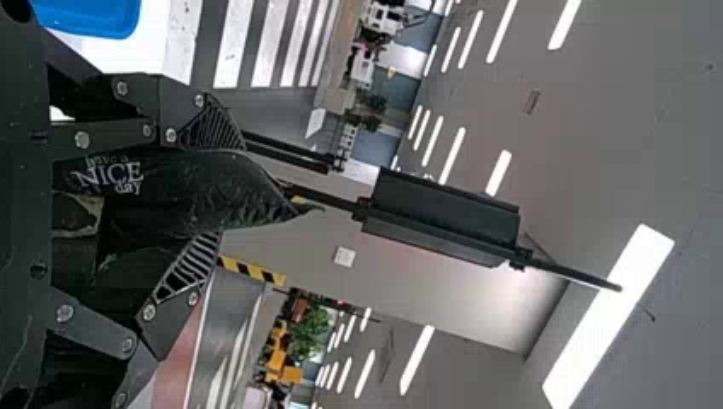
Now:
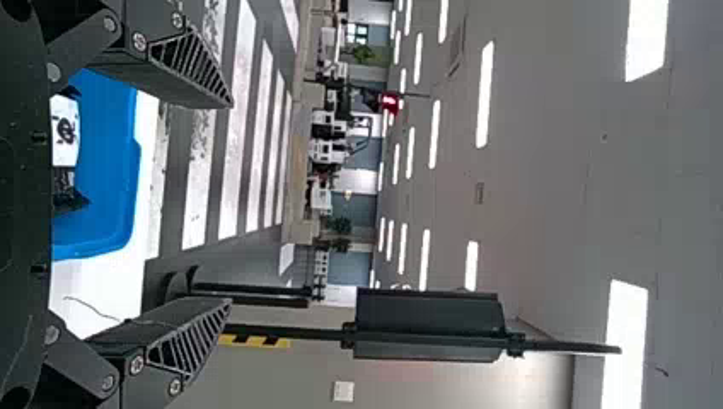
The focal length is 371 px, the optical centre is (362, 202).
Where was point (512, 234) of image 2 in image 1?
[552, 153]
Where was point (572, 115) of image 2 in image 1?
[681, 31]
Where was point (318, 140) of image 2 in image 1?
[373, 2]
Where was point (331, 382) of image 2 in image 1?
[335, 246]
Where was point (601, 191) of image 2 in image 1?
[672, 130]
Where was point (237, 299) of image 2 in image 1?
[262, 150]
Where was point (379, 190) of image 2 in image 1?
[425, 74]
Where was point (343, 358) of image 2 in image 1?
[351, 229]
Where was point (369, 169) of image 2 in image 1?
[419, 49]
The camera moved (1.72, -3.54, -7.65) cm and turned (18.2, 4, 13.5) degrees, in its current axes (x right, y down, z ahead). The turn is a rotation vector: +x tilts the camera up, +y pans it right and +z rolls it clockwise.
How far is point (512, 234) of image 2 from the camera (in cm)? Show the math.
Match in image 1: (552, 153)
Lens distortion: small
With the camera's turn undone = (552, 153) rotated by (-18.2, -4, -13.5) degrees = (517, 232)
Shift in x = 517 - 512 = 5 px, too small to triangulate
Estimated depth ≈ 349.7 cm
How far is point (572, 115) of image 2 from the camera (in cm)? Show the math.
Match in image 1: (681, 31)
Lens distortion: small
With the camera's turn undone = (681, 31) rotated by (-18.2, -4, -13.5) degrees = (580, 109)
Shift in x = 580 - 572 = 8 px, too small to triangulate
Estimated depth ≈ 270.2 cm
